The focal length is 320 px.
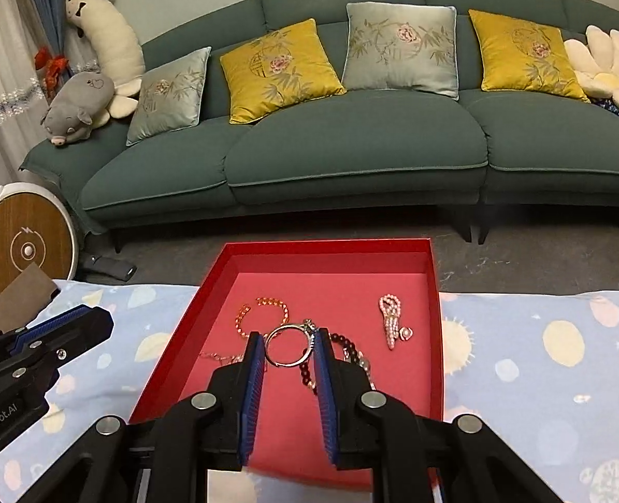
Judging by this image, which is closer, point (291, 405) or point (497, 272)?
point (291, 405)

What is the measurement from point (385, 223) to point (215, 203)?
55.3 centimetres

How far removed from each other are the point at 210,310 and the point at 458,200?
709 mm

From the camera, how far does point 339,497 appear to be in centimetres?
18.2

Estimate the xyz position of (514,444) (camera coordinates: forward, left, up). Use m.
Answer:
(0.177, -0.163, -0.148)

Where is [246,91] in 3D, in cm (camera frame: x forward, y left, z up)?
(102.4, 21.6, 57.2)

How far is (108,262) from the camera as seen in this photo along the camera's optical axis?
1147 mm

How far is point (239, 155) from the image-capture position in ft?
2.75

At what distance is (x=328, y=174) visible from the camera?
764 millimetres

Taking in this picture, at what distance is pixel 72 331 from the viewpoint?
112mm

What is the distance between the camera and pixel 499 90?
817mm

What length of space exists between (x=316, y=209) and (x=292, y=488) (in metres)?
0.74

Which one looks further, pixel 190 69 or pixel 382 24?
pixel 190 69

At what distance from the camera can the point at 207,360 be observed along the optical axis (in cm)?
30.2

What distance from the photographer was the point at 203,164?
86.4cm

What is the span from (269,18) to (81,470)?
152.0 centimetres

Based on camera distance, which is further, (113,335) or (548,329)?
(113,335)
